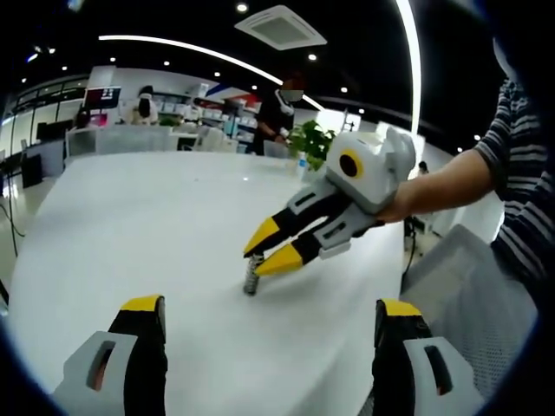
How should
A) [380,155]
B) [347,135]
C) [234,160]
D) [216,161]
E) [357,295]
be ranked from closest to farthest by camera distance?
[380,155], [347,135], [357,295], [216,161], [234,160]

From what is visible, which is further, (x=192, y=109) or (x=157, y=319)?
(x=192, y=109)

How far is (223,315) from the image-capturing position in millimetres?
162

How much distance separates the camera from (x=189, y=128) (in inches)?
109.58

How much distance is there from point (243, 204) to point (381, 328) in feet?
1.34

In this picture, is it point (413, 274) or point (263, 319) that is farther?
point (413, 274)

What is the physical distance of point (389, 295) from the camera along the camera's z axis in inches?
9.40

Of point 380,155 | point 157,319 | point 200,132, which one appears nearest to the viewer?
point 157,319

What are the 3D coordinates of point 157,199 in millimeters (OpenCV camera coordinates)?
(-261, -34, 348)

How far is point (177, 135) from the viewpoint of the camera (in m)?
2.40

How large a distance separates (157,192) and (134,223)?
0.16 m

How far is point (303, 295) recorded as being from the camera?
216 mm

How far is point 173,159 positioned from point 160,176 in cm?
33.7

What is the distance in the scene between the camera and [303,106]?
16.480 feet

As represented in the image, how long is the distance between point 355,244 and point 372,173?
0.939 feet

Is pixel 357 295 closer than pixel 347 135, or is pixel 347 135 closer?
pixel 347 135

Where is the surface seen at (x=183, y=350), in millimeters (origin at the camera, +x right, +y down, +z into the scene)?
(-79, 117, 112)

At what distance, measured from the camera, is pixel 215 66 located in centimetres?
363.8

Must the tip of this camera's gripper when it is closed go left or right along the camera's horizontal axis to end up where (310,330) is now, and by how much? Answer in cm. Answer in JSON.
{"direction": "right", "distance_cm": 3.4}

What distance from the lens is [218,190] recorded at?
492 mm

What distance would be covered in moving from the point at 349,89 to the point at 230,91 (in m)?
3.30

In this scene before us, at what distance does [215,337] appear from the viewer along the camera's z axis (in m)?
0.14

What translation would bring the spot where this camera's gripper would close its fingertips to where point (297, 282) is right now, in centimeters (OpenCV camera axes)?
(2.7, 3.3, 12.1)

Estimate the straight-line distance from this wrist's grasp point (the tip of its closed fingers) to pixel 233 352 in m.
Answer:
0.08

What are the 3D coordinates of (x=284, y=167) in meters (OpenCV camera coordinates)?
(0.064, -0.314, 1.192)

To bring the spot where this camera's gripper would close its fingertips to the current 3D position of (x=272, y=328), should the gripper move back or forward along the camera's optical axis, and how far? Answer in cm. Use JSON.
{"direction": "forward", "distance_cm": 4.6}

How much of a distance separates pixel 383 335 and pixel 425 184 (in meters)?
0.23
